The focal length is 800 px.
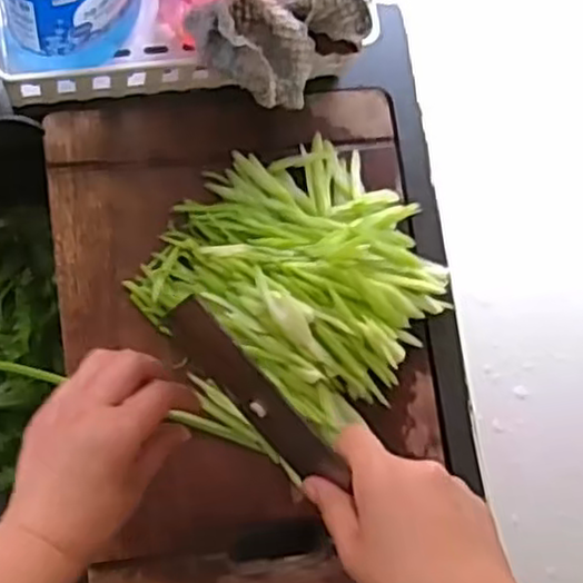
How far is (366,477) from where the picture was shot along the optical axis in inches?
17.82

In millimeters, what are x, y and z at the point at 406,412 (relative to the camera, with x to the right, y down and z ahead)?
(80, 87, 594)

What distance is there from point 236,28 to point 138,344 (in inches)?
8.76

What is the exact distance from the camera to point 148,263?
0.556 m

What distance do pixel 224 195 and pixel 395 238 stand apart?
12.7 cm

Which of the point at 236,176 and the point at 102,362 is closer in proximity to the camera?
the point at 102,362

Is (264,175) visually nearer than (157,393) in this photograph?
No

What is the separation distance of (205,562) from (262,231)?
0.233 meters

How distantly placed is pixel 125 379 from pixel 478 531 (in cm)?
21.0

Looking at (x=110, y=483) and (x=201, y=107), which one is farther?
(x=201, y=107)

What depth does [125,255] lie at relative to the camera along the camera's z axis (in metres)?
0.556

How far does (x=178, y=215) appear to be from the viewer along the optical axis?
0.565 meters

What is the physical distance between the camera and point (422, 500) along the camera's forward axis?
44.0 cm

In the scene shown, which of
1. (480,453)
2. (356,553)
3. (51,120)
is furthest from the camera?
(480,453)

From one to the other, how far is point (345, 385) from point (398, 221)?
0.124 m

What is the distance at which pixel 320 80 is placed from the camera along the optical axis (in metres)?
0.627

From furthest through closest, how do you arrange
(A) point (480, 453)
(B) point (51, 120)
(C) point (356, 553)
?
(A) point (480, 453), (B) point (51, 120), (C) point (356, 553)

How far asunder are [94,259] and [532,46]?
56.0 centimetres

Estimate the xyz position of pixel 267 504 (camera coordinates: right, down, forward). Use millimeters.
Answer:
(-18, 149, 559)

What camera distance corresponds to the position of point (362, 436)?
472 mm

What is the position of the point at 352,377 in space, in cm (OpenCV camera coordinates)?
(4.0, 6.0, 56.8)

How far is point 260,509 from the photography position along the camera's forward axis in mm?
558

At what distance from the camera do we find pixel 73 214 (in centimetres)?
54.9
